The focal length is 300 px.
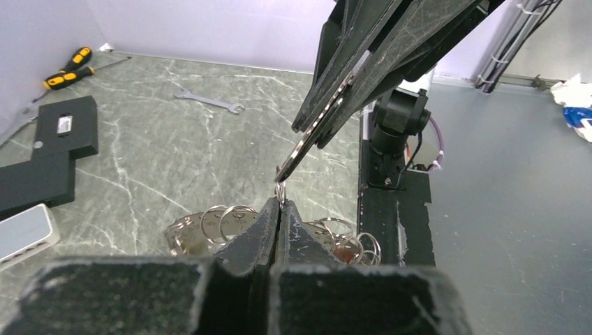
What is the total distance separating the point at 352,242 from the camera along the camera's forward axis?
0.47m

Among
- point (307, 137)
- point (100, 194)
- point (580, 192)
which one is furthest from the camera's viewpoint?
point (580, 192)

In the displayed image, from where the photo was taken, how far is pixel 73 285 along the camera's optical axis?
32mm

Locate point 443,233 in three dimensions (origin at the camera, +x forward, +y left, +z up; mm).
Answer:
(487, -241, -104)

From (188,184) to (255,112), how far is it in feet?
0.73

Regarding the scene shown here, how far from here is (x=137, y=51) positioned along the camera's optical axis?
843 mm

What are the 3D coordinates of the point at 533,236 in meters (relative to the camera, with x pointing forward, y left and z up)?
(0.490, -0.391, -0.110)

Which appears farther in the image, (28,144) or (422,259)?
(28,144)

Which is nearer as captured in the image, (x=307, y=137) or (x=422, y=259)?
(x=307, y=137)

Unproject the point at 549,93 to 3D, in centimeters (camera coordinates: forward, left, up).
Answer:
(73.8, -62.9, 18.7)

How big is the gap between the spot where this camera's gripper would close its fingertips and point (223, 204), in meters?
0.38

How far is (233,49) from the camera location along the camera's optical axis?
796 millimetres

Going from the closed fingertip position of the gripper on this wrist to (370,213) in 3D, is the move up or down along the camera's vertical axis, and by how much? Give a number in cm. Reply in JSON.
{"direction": "down", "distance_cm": 5.7}

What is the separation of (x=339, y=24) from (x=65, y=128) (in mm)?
627

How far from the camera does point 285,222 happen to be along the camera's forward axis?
0.11m

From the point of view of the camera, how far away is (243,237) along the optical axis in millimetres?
94

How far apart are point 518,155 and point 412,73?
582mm

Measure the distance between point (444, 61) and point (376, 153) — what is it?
0.36 m

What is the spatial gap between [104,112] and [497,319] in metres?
0.80

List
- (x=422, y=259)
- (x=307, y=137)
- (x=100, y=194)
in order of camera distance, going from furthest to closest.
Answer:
(x=100, y=194) > (x=422, y=259) > (x=307, y=137)

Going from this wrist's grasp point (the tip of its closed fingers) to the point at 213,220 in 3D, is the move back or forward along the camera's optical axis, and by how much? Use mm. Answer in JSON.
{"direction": "forward", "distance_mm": 330}

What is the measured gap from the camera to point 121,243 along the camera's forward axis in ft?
1.51

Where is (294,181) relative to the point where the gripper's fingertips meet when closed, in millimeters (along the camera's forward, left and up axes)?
(397, -6, -5)

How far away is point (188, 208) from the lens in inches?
19.85

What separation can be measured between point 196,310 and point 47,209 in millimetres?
586

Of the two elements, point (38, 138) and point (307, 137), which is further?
point (38, 138)

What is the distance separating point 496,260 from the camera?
1.513 ft
